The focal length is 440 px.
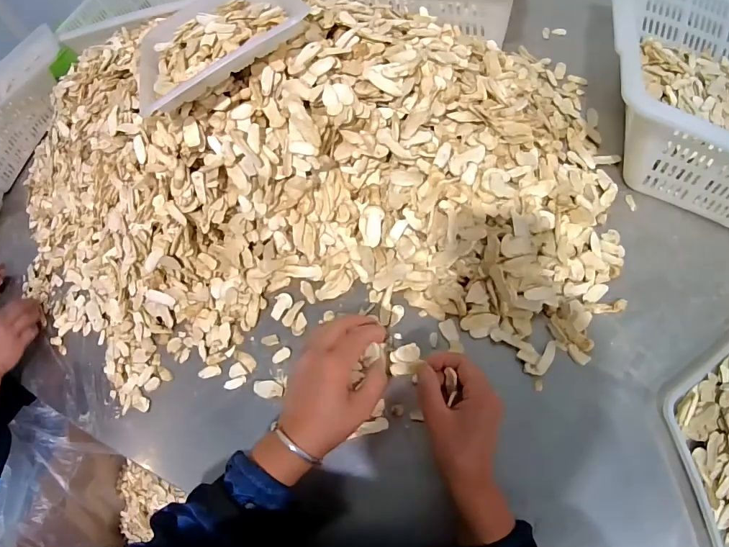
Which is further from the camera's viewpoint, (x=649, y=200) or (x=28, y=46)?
(x=28, y=46)

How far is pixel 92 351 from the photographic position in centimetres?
58.3

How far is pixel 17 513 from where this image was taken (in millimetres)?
553

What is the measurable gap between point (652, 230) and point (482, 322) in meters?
0.28

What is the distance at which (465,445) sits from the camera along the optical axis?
0.36m

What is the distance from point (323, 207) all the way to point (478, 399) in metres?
0.26

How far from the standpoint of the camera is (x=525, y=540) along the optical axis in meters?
0.34

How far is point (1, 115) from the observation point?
0.81 m

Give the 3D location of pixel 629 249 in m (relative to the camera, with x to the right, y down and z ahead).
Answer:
(0.342, -0.032, 0.492)

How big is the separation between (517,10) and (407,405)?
799 mm

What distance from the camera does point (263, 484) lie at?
34.3 cm

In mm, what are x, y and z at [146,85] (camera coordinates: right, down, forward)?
(-242, -216, 422)

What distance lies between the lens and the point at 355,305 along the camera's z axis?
532mm

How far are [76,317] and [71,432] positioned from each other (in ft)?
0.85

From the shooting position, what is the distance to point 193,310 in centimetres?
56.3

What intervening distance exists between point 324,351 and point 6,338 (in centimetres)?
58.1

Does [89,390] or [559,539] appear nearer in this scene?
[559,539]

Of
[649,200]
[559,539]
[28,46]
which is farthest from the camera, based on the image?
[28,46]

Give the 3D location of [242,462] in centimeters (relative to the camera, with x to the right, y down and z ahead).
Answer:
(-10.8, 17.1, 36.0)

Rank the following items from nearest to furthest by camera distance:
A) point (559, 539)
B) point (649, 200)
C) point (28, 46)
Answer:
point (559, 539) → point (649, 200) → point (28, 46)

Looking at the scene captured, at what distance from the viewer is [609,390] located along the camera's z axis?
43.1 cm

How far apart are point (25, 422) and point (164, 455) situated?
43.6 centimetres

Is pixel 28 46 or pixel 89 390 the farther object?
pixel 28 46
